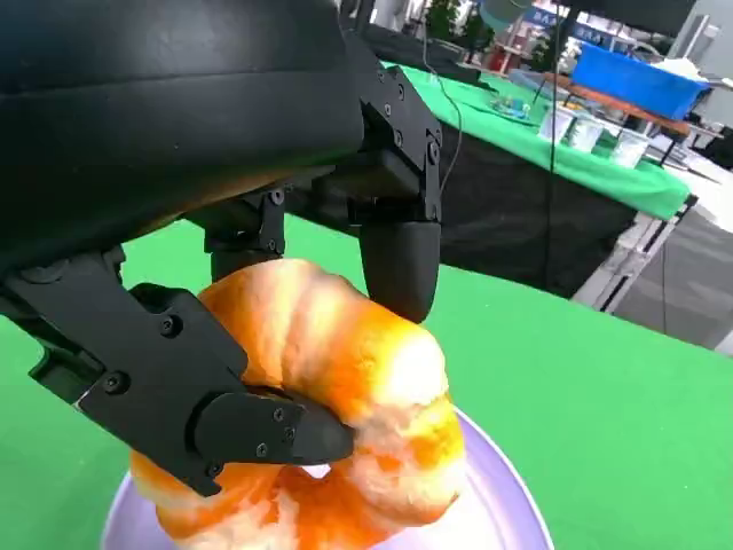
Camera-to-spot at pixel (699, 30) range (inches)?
47.5 inches

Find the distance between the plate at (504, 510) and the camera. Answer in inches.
9.3 inches

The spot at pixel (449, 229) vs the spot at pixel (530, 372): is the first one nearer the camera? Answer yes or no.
No

